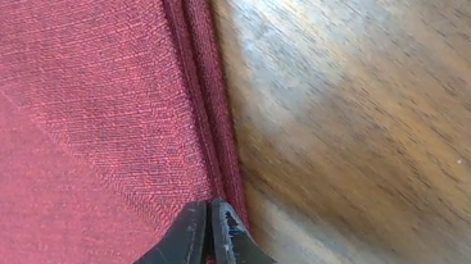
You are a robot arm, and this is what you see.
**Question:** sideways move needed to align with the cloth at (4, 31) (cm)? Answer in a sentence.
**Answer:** The left/right displacement of the cloth relative to the tool tip is 7.5 centimeters left.

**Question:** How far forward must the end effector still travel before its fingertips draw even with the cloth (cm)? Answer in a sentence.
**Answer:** The cloth lies ahead of the gripper tips, along the gripper axis, by 7.0 centimeters.

